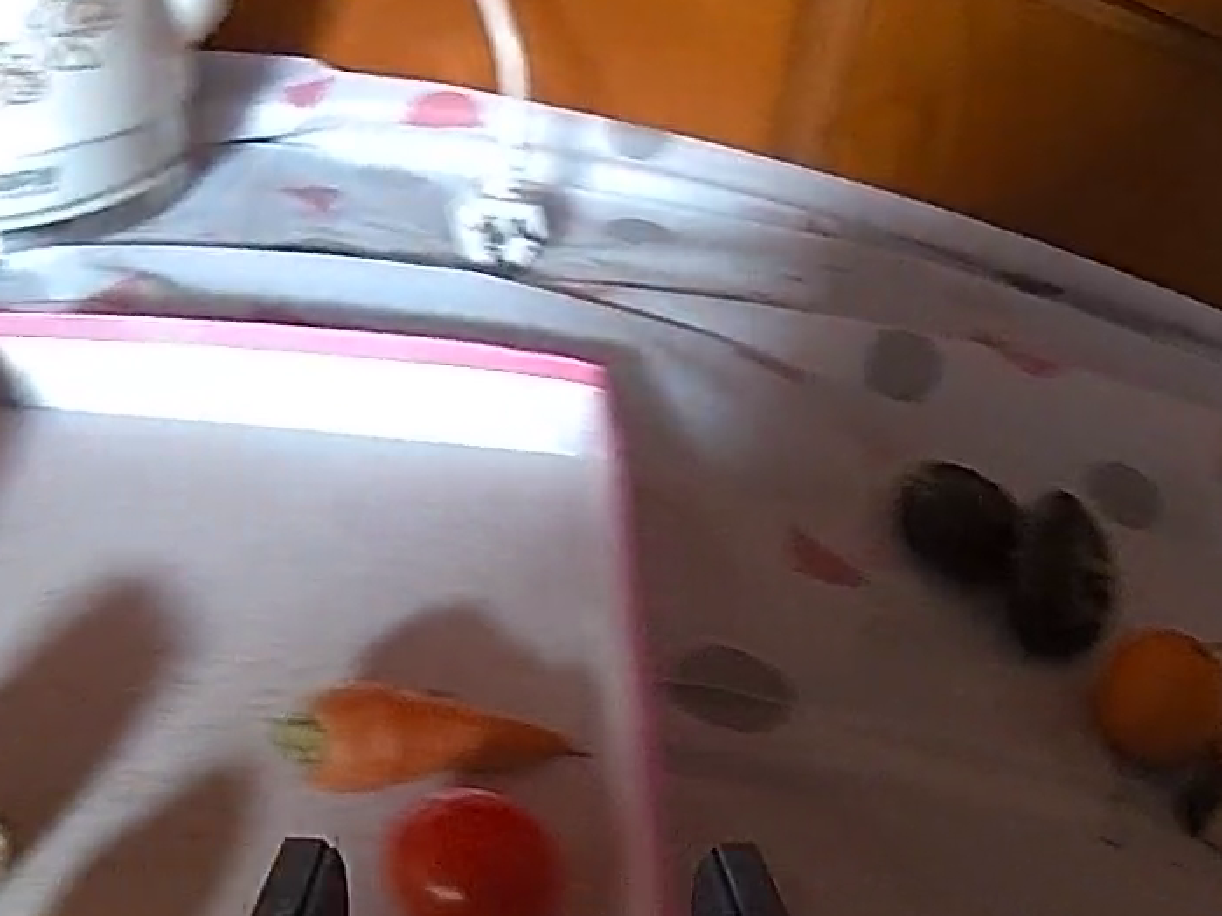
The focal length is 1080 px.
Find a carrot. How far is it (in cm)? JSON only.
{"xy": [362, 735], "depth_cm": 20.1}
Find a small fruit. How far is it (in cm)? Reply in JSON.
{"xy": [1158, 703], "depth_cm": 24.7}
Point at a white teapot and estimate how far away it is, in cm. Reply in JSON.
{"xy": [32, 7], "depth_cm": 31.6}
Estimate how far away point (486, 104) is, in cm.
45.6
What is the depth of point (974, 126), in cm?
46.0
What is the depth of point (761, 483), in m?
0.32
